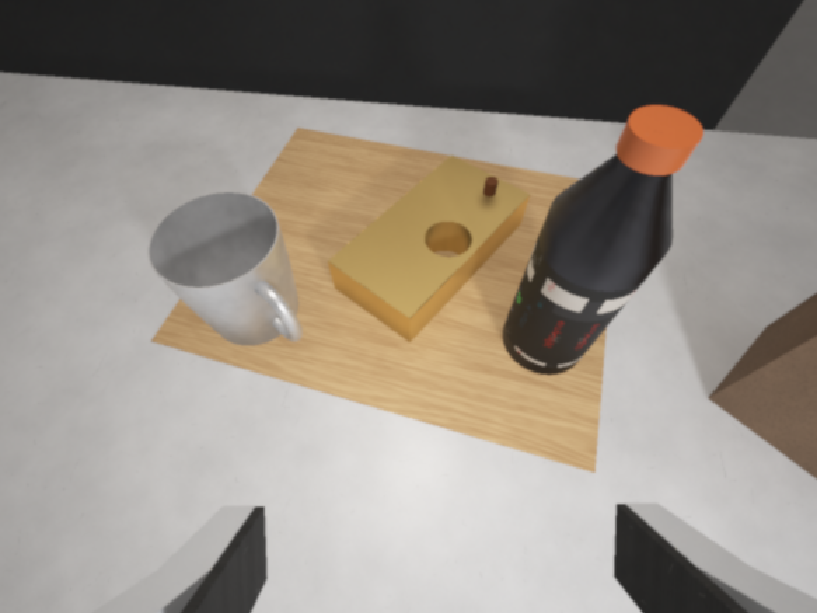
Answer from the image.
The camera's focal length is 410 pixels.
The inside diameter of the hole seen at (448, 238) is 40 mm.
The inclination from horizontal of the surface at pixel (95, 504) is 0°.
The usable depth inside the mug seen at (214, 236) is 84 mm.
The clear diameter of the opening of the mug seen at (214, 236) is 86 mm.
